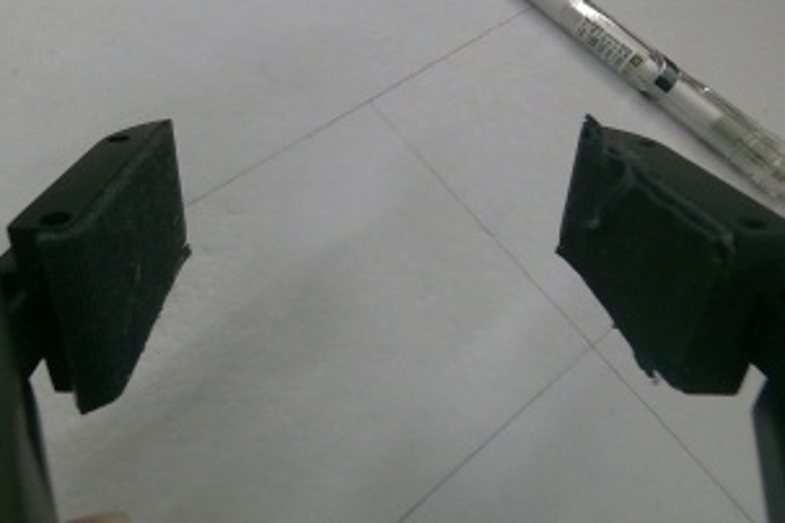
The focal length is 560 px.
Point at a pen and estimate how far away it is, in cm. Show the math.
Location: (757, 154)
Opposite edges: (630, 81), (656, 49)
Size in the image = sqrt((656 - 630)^2 + (81 - 49)^2) = 41 px
Physical size ≈ 1.3 cm
Distance = focal length * physical size / size in the image = 560 * 1.3 / 41 = 17.8 cm
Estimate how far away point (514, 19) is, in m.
0.190
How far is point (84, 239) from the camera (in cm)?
7.2
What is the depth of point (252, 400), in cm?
13.0
